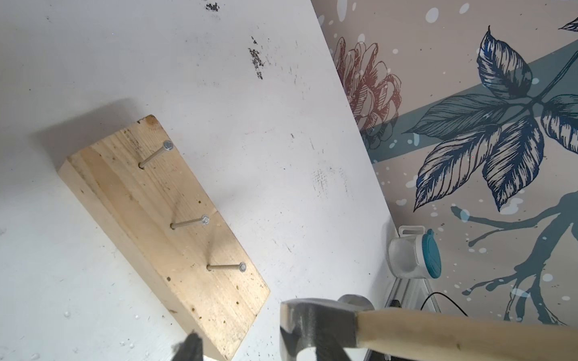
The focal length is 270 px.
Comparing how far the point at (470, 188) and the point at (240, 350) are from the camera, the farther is the point at (470, 188).
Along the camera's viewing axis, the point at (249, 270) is 26.9 cm out.
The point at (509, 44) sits 53.8 cm from the camera.
